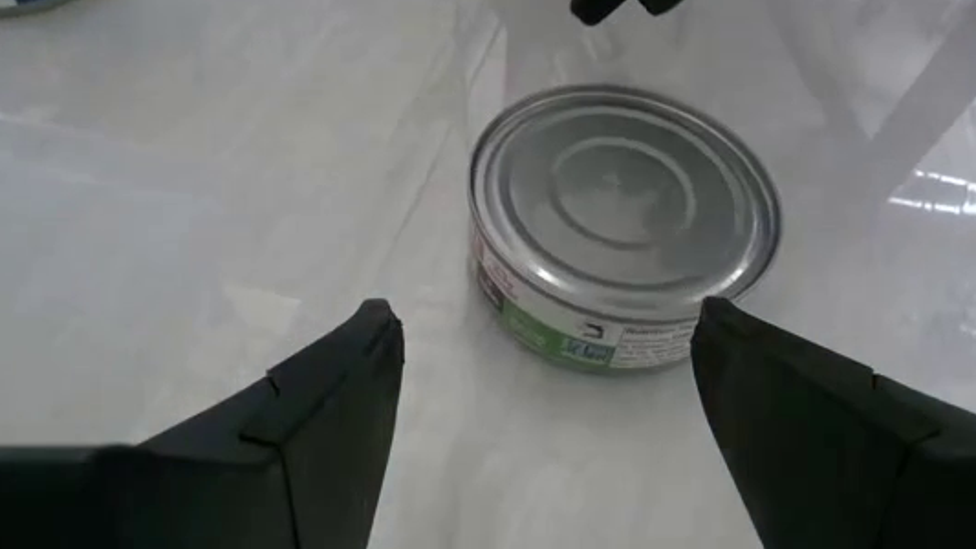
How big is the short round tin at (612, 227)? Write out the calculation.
Real size ≈ 8.1 cm
Edges: (471, 227), (779, 227)
Size in pixels = 779 − 471 = 308 px
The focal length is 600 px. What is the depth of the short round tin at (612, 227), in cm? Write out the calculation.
Distance from the camera = focal length × real size / size in pixels = 600 × 8.1 / 308 = 15.8 cm
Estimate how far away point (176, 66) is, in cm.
23.8
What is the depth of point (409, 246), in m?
0.188
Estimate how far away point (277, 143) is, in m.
0.214
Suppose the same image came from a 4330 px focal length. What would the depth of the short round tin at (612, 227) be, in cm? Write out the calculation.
Distance from the camera = focal length × real size / size in pixels = 4330 × 8.1 / 308 = 113.9 cm
